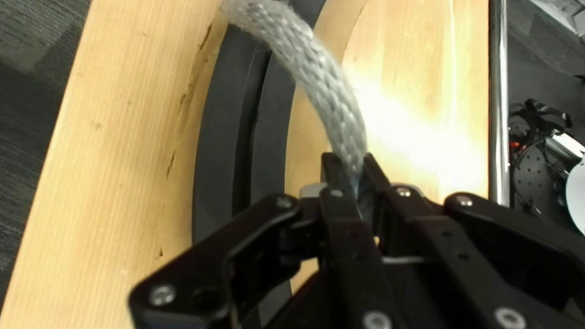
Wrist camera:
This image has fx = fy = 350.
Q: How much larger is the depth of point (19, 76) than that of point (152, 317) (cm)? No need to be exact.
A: Point (19, 76) sits 96 centimeters further back.
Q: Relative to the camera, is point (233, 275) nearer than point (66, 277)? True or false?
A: true
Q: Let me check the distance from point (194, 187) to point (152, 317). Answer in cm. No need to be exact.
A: About 17 centimeters apart.
